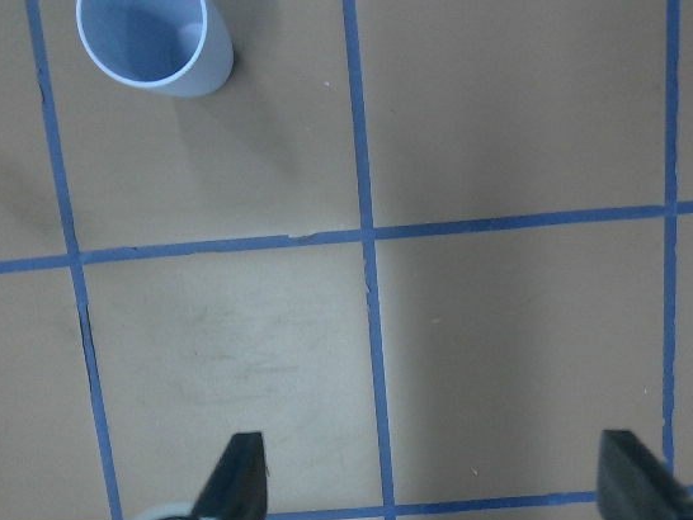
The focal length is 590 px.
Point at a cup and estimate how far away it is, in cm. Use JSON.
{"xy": [168, 47], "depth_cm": 44.9}
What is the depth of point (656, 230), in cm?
47.0
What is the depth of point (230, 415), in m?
0.504
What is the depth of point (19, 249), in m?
0.481
